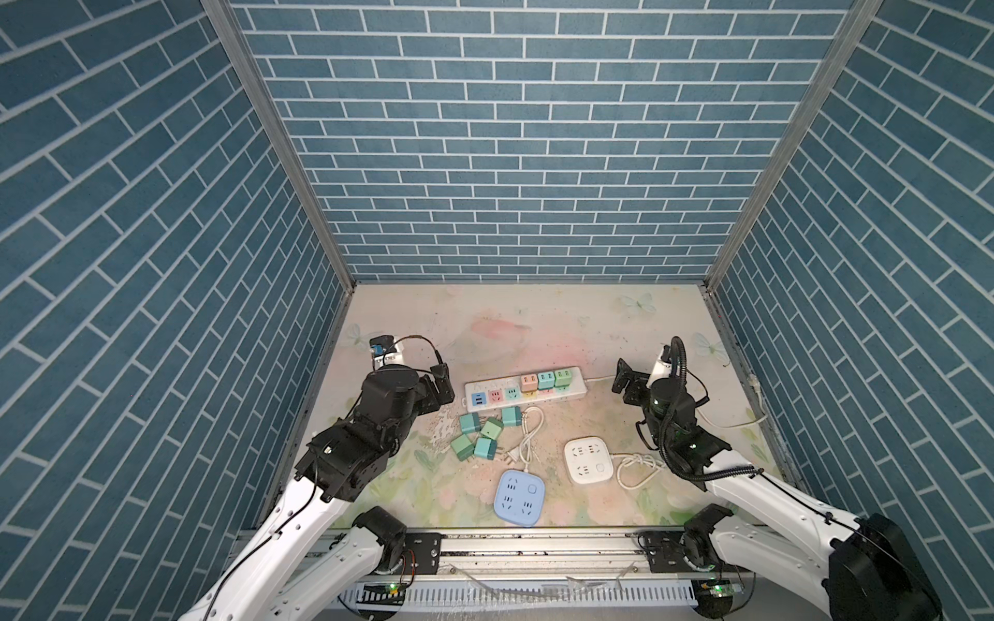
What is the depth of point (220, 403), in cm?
72.5
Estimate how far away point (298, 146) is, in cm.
92.4
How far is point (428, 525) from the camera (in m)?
0.79
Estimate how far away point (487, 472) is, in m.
0.86
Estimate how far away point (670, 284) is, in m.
1.27
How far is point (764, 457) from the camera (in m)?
0.89
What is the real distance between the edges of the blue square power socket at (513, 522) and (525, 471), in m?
0.10
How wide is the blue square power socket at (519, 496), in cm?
10.6
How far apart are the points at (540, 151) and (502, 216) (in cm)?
21.3
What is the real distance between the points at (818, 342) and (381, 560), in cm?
97.9
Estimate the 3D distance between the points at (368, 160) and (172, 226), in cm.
45.2
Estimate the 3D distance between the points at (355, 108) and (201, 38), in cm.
27.2
